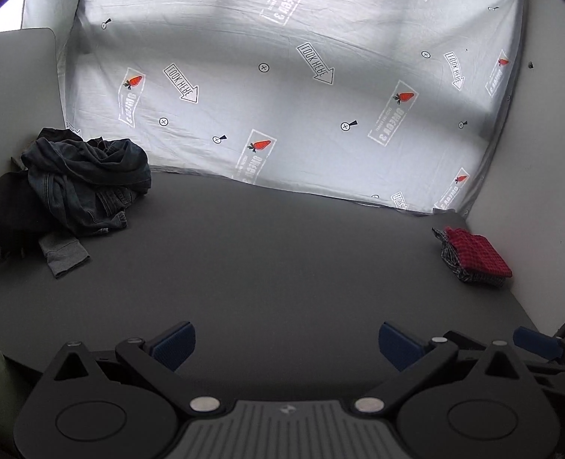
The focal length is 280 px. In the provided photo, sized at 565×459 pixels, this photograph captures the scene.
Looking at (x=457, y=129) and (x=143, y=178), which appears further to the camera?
(x=457, y=129)

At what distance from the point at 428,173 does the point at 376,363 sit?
79.7 centimetres

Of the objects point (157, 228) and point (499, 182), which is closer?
point (157, 228)

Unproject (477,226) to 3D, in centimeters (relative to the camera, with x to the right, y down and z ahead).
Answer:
(83.9, -3.5, 98.3)

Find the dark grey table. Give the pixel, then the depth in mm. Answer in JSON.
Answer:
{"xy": [269, 255], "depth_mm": 653}

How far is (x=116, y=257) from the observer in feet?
1.730

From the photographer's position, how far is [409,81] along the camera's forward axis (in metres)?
0.736

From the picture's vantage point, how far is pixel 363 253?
0.747m

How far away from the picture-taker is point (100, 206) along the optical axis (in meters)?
0.588

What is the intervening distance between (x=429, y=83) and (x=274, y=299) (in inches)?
32.75

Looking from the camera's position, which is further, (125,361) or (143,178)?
(143,178)

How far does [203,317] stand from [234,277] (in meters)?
0.123

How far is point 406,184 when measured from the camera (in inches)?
38.74

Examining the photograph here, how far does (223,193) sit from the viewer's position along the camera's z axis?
85.4 centimetres

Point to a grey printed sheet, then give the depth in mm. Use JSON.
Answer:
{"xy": [287, 98], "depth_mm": 772}

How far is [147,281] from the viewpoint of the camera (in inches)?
19.65

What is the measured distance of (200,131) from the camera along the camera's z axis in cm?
82.9

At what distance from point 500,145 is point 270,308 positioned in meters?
1.139

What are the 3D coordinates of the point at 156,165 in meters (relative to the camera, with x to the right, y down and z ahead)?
(-0.447, -0.237, 0.896)

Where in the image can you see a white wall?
[549, 173]
